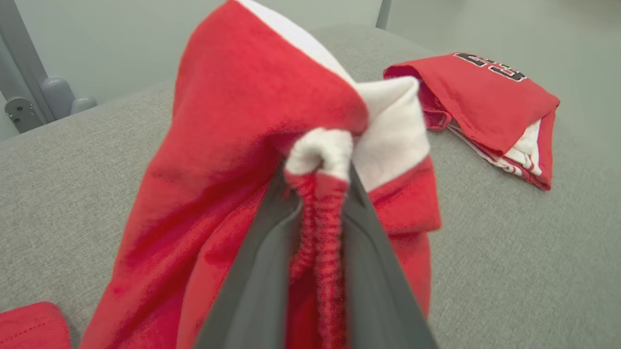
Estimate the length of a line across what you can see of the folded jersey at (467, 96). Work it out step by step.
Real size ≈ 19.2 cm
Edges: (404, 61), (552, 144)
Size in the image = √((552 - 404)² + (144 - 61)²) = 170 px
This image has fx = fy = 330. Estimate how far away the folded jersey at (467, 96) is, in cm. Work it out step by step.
Distance = focal length · real size / size in the image = 330 · 19.2 / 170 = 37.3 cm
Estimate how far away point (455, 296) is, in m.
0.230
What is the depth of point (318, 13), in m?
0.921
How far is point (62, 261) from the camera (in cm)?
21.0
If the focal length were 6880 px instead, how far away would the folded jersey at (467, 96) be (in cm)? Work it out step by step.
Distance = focal length · real size / size in the image = 6880 · 19.2 / 170 = 777.0 cm
